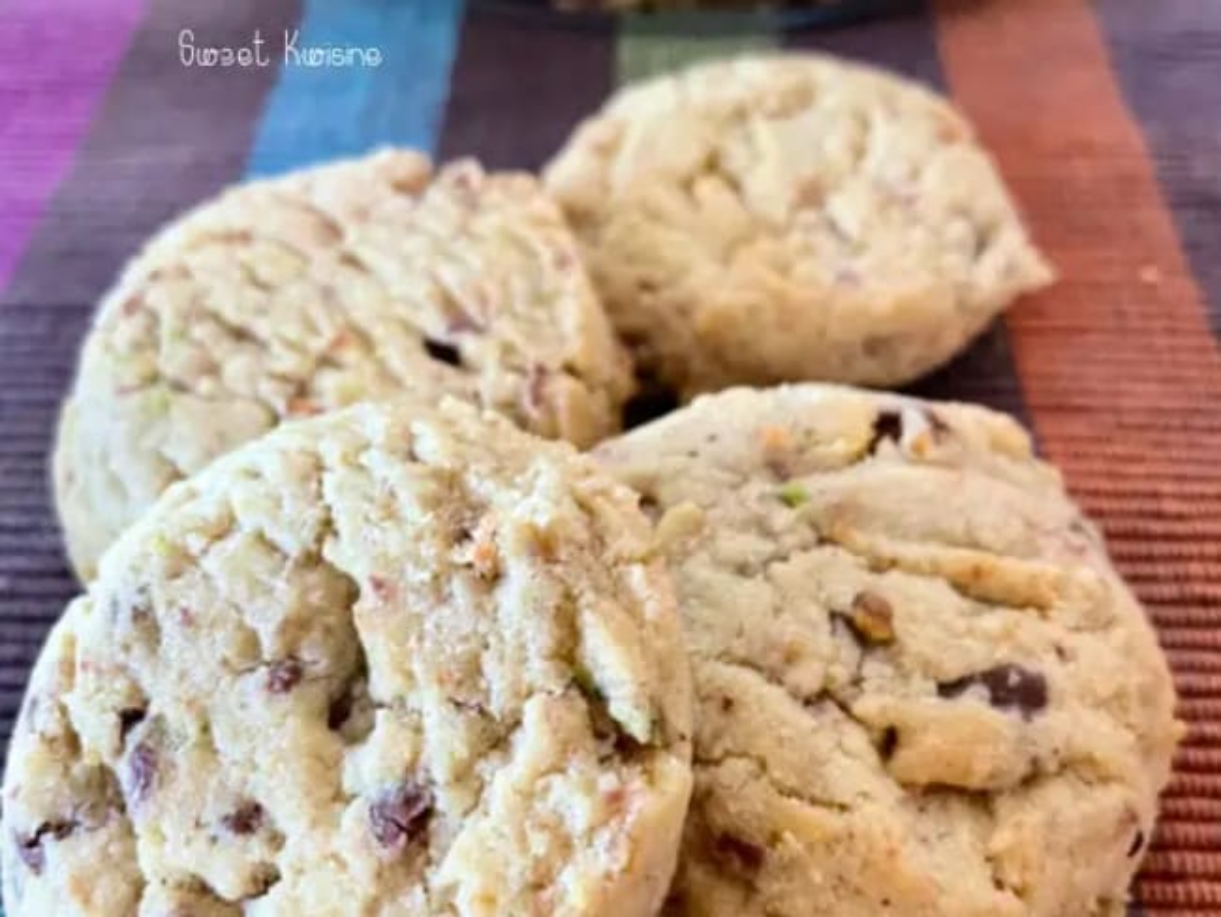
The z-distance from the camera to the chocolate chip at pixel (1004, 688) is 10.5 in.
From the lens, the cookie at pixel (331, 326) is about 11.9 in away.
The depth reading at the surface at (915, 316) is 12.5 in.
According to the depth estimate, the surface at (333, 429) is 10.7 in from the camera.
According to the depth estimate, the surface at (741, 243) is 12.8 in from the camera.
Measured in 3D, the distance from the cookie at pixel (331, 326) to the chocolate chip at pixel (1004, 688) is 3.6 in.
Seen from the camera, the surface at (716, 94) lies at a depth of 13.7 in.
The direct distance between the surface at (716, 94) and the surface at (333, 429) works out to 4.0 in.
